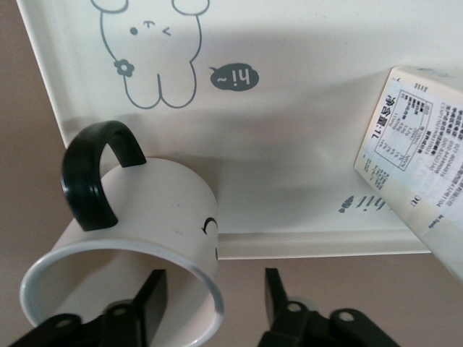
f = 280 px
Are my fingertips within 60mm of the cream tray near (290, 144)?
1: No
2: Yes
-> 1
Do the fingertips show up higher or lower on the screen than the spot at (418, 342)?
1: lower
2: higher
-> 2
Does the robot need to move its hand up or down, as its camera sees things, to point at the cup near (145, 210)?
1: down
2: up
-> 2
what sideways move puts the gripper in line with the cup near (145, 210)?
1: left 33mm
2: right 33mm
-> 1
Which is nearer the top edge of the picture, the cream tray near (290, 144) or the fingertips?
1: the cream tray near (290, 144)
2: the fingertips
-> 1
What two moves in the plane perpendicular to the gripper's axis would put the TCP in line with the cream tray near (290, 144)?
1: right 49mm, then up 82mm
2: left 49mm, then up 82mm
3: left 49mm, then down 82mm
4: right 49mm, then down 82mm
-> 1
